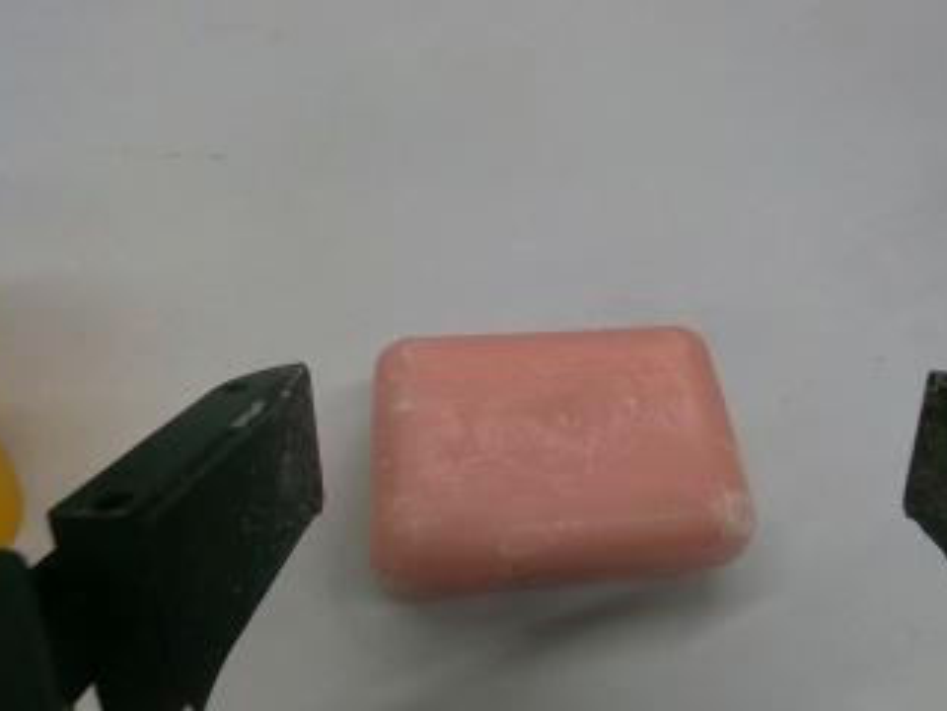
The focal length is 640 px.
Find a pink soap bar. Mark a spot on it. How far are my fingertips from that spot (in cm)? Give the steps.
Where the fingertips would meet: at (602, 398), depth ≈ 11.4 cm
Pink soap bar: at (557, 454), depth ≈ 12.7 cm
Forward = object depth − fingertip depth = 12.7 − 11.4 = 1.3 cm
Right of the fingertips ≈ -0.8 cm
Down from the fingertips ≈ 1.2 cm
Total distance = √(forward² + right² + down²) = √(1.3² + (-0.8)² + 1.2²) = 1.9 cm
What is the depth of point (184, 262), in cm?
18.2
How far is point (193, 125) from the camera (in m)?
0.213
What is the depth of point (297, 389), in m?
0.087
